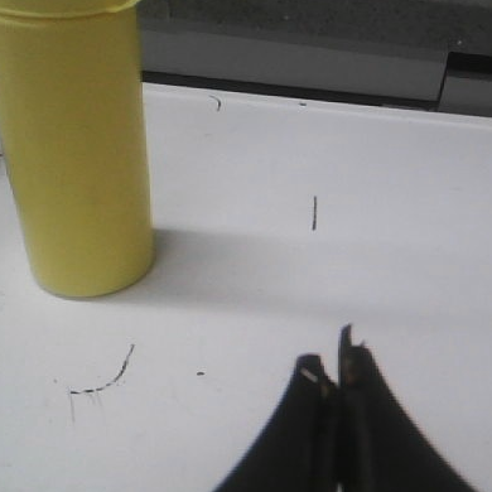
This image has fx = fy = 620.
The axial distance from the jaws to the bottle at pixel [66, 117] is 15.4cm.
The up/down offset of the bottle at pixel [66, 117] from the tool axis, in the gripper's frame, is 2.5cm up.
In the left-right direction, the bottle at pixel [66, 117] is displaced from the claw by 10.8cm left.
